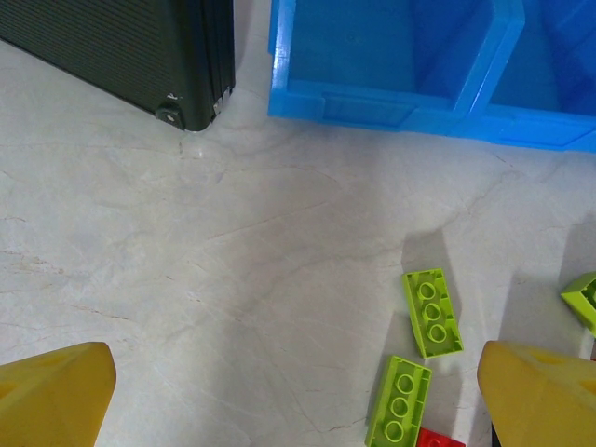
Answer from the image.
Query: Which is farther out, point x=76, y=301 or the black case seen at x=140, y=56?
Result: point x=76, y=301
Query: Looking at this photo, what's the depth of point x=69, y=257? Give it in meters. A rough figure will do. Digits only.
Result: 0.27
Query: How far into the scene is point x=449, y=200, counting from the camera? Give it in meters. A rough figure will do. Digits only.
Result: 0.32
Query: Would you say point x=357, y=365 lies more than 0.19 m from where the camera is?
Result: Yes.
Query: Depth-wise, point x=117, y=29 or point x=266, y=217: which comes first?
Result: point x=117, y=29
Query: Find the real distance, not the image one, between the black case seen at x=140, y=56 and point x=69, y=257. Give it in meters. A rough figure will do. Digits only.
Result: 0.15
